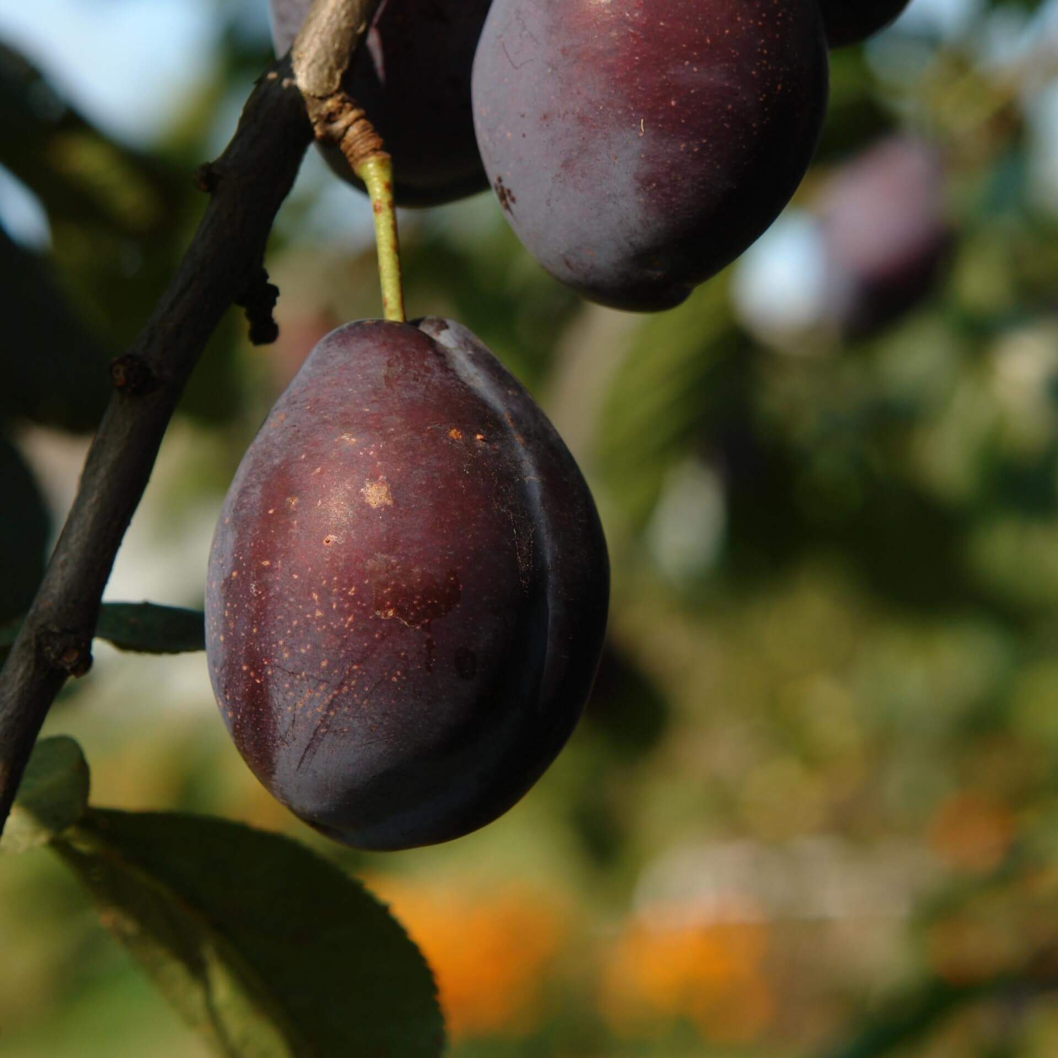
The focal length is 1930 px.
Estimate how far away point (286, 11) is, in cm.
21.5
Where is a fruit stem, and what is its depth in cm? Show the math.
Position in the image: (385, 230)
Opposite edges: (374, 154), (396, 320)
Span in pixels = sqrt((396 - 374)**2 + (320 - 154)**2) = 167 px
Real span ~ 1.6 cm
Depth = focal length * real span / span in pixels = 1930 * 1.6 / 167 = 18.5 cm
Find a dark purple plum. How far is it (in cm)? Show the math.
Position in the image: (405, 589)
Opposite edges: (393, 847), (418, 323)
Span in pixels = sqrt((418 - 393)**2 + (847 - 323)**2) = 525 px
Real span ~ 4.9 cm
Depth = focal length * real span / span in pixels = 1930 * 4.9 / 525 = 18.0 cm
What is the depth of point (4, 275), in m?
0.26
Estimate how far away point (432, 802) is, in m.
0.18
